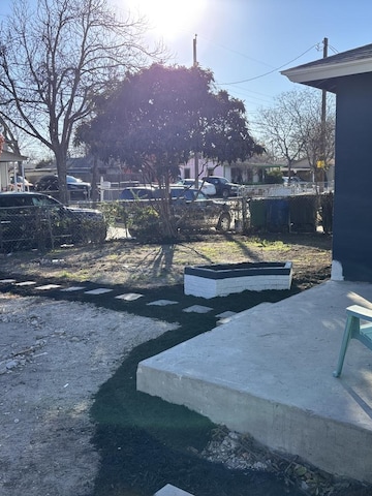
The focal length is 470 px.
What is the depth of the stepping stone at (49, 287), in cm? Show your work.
Opposite edges: (35, 289), (59, 285)
Physical span ≈ 39.4 cm
Span in the image = √((59 − 35)² + (289 − 285)²) = 24 px
Depth = focal length × physical span ÷ span in the image = 470 × 39.4 ÷ 24 = 771.6 cm
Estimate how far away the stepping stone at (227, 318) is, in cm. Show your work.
Opposite edges: (216, 322), (236, 314)
Physical span ≈ 25.2 cm
Span in the image = √((236 − 216)² + (322 − 314)²) = 22 px
Depth = focal length × physical span ÷ span in the image = 470 × 25.2 ÷ 22 = 538.4 cm
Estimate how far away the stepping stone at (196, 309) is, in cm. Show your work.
Opposite edges: (184, 308), (211, 310)
Physical span ≈ 33.2 cm
Span in the image = √((211 − 184)² + (310 − 308)²) = 27 px
Depth = focal length × physical span ÷ span in the image = 470 × 33.2 ÷ 27 = 577.9 cm
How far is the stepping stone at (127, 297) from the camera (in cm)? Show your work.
Opposite edges: (115, 297), (142, 297)
Physical span ≈ 38.9 cm
Span in the image = 142 − 115 = 27 px
Depth = focal length × physical span ÷ span in the image = 470 × 38.9 ÷ 27 = 677.1 cm
